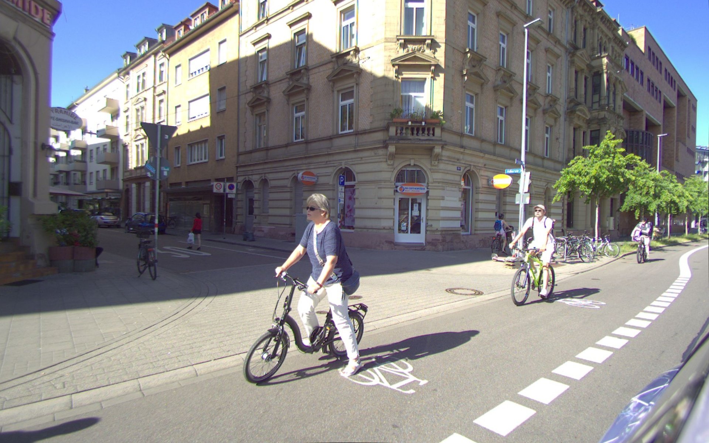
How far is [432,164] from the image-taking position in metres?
16.1

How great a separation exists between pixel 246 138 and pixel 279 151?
3.59 meters

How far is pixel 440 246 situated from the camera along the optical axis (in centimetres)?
1606

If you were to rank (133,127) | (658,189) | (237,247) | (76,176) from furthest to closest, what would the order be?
(76,176) → (133,127) → (658,189) → (237,247)

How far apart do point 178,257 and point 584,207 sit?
2664cm

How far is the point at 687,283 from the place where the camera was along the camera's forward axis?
927 centimetres

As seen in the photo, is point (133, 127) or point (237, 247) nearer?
point (237, 247)

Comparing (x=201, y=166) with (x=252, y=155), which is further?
(x=201, y=166)

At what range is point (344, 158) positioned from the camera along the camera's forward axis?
1773 centimetres

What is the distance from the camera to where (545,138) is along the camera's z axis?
22692 mm

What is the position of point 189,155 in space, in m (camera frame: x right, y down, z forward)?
(-12.55, -4.65, 28.79)

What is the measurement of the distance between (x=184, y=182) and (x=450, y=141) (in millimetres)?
21580

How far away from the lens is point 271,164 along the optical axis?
21.5 m

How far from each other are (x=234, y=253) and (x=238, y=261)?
2.51m

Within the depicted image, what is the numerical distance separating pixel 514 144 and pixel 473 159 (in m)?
4.33

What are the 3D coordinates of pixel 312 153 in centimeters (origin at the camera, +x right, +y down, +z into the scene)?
(-194, -317, 1901)

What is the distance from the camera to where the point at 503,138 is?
2015 centimetres

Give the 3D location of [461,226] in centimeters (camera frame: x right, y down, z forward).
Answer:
(596, 46, 1953)

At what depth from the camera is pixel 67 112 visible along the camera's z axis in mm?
10342

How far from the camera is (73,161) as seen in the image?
153 feet

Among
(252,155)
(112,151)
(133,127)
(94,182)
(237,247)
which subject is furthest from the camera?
(94,182)

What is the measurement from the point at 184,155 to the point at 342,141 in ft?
55.5

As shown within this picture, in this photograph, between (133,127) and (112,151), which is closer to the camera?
(133,127)
